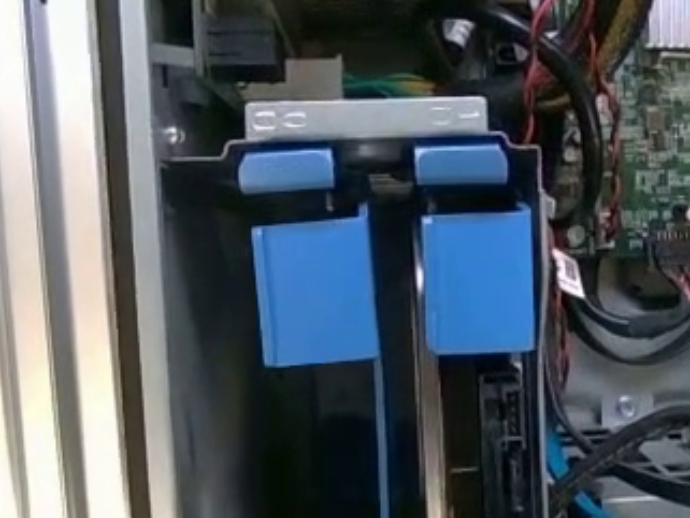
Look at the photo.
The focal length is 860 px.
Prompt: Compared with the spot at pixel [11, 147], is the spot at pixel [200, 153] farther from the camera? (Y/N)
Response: N

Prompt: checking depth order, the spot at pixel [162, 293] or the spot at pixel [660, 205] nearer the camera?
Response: The spot at pixel [162, 293]

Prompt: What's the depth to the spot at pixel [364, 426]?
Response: Approximately 29.9 centimetres

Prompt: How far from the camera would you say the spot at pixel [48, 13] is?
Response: Approximately 32.0 centimetres

